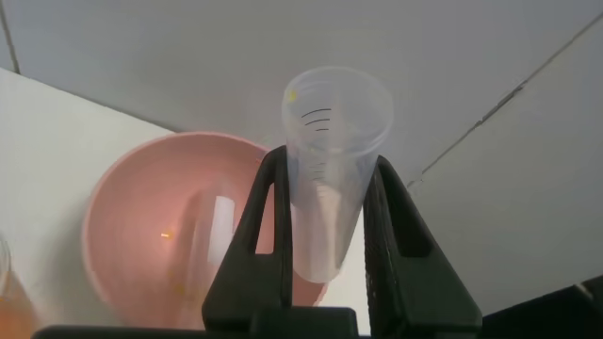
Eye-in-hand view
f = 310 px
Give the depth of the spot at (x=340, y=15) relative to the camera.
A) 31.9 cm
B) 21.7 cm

B

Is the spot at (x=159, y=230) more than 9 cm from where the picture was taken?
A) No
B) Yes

B

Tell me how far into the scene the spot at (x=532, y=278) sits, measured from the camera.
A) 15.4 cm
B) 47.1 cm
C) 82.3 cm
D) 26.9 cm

B

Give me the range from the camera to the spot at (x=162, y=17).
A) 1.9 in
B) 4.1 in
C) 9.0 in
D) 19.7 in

C

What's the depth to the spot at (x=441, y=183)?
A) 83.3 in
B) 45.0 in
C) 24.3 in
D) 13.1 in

D

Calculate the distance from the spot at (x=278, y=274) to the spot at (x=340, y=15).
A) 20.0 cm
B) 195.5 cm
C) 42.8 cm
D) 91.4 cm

A

